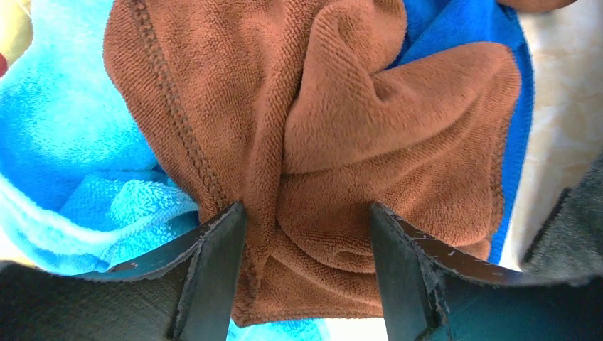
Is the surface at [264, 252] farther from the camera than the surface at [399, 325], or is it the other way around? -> the surface at [264, 252]
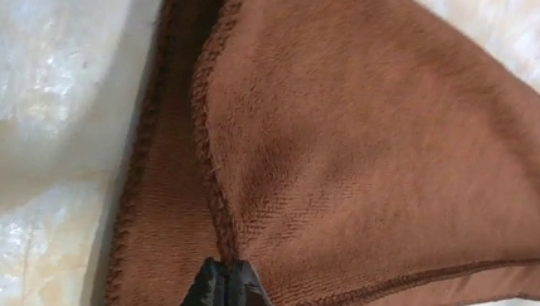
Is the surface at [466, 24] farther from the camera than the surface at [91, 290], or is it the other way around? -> the surface at [466, 24]
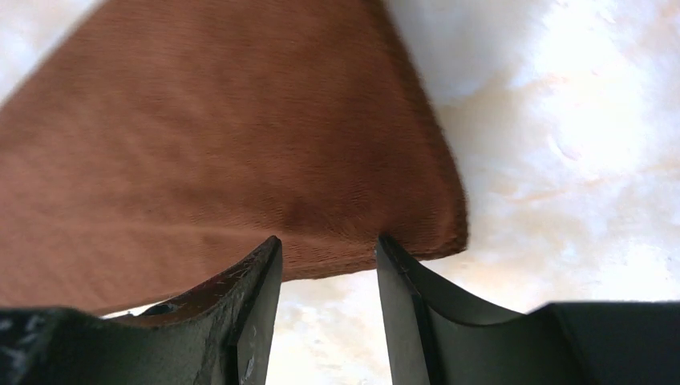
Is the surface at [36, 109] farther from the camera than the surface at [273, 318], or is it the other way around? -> the surface at [36, 109]
